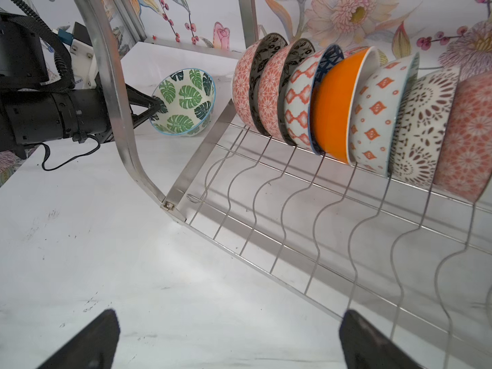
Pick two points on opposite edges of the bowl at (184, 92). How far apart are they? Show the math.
Real span ≈ 11.4 cm
Edge pixels: (180, 135), (186, 68)
Span in the image = √((186 − 180)² + (135 − 68)²) = 67 px
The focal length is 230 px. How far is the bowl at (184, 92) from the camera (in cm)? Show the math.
Distance = focal length × real span / span in the image = 230 × 11.4 / 67 = 39.1 cm
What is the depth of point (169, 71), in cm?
52.8
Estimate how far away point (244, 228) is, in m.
0.318
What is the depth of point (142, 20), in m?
0.608
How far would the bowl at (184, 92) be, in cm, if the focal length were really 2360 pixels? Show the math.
Distance = focal length × real span / span in the image = 2360 × 11.4 / 67 = 401.6 cm
